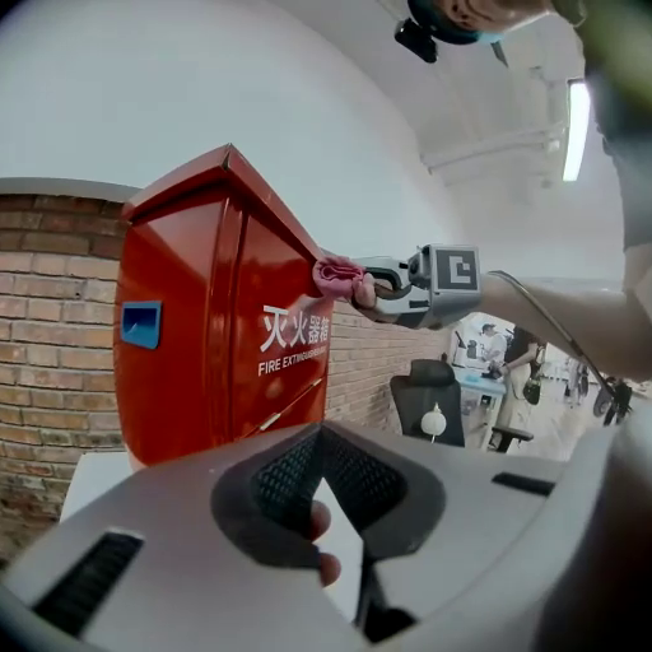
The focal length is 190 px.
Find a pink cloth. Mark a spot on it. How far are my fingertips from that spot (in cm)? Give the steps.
Where the fingertips would meet: at (331, 415), depth ≈ 11.0 cm
Pink cloth: at (336, 276), depth ≈ 25.9 cm
Forward = object depth − fingertip depth = 25.9 − 11.0 = 14.9 cm
Right of the fingertips ≈ 1.8 cm
Down from the fingertips ≈ -12.2 cm
Total distance = √(forward² + right² + down²) = √(14.9² + 1.8² + (-12.2)²) = 19.3 cm
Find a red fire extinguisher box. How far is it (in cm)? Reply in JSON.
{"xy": [223, 326], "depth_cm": 12.2}
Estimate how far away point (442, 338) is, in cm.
223.1
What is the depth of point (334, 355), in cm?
90.8
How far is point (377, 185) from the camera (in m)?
0.823
